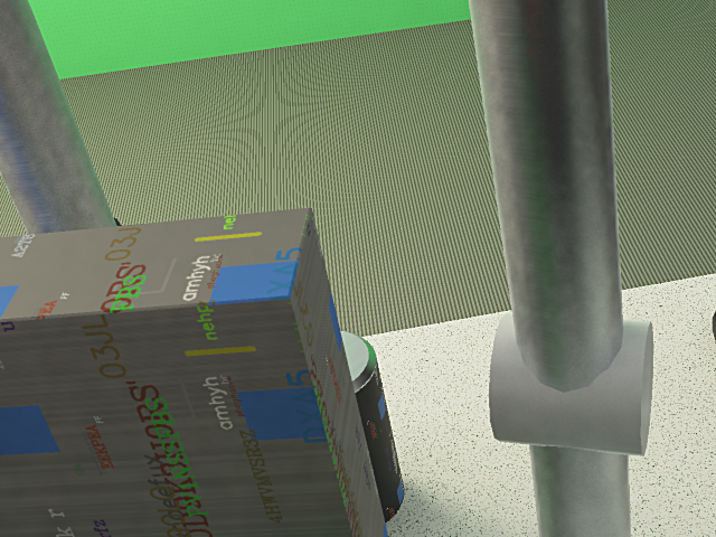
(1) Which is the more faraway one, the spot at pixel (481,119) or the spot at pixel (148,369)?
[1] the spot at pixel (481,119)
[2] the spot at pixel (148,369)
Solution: [1] the spot at pixel (481,119)
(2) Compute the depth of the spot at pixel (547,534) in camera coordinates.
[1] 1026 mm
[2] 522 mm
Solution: [2] 522 mm
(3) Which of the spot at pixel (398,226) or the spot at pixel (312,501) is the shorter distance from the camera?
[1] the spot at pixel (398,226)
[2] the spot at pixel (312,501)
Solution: [2] the spot at pixel (312,501)
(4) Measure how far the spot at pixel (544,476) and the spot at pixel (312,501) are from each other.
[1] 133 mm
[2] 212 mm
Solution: [1] 133 mm
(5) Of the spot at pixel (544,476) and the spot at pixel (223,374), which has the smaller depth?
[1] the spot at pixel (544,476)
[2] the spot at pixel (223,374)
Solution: [2] the spot at pixel (223,374)
